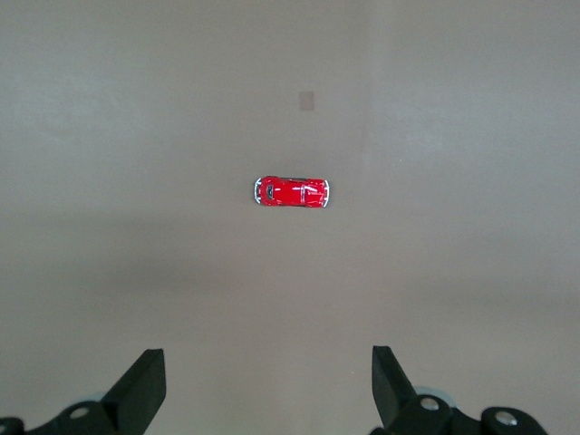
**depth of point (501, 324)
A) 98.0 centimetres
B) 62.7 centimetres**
B)

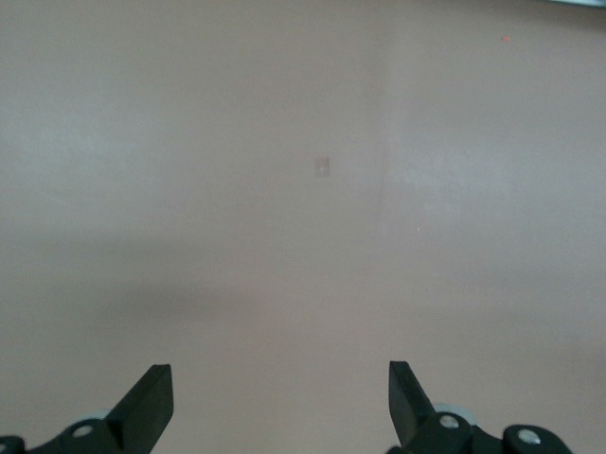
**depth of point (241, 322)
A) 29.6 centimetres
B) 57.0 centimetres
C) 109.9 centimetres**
B)

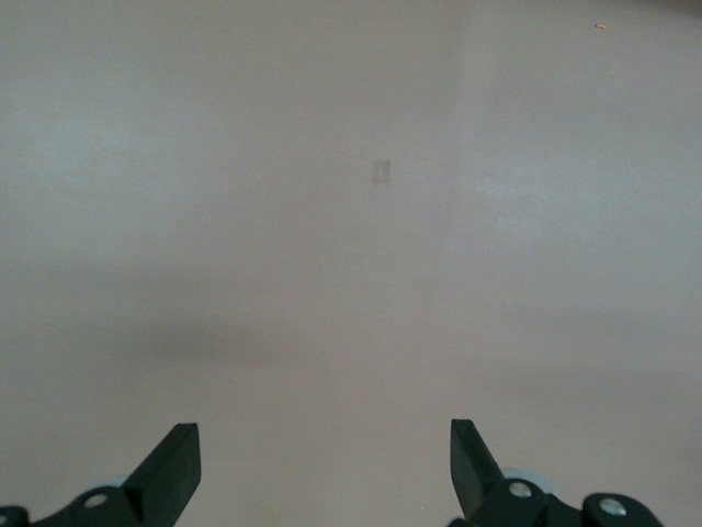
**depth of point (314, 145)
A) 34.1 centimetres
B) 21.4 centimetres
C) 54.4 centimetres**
C)

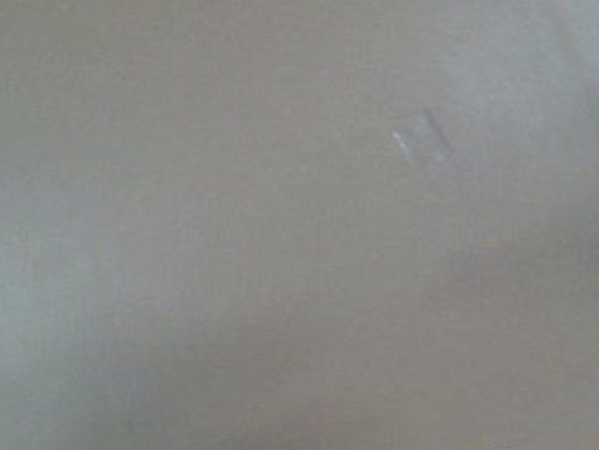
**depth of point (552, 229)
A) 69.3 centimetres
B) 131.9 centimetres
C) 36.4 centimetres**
C)

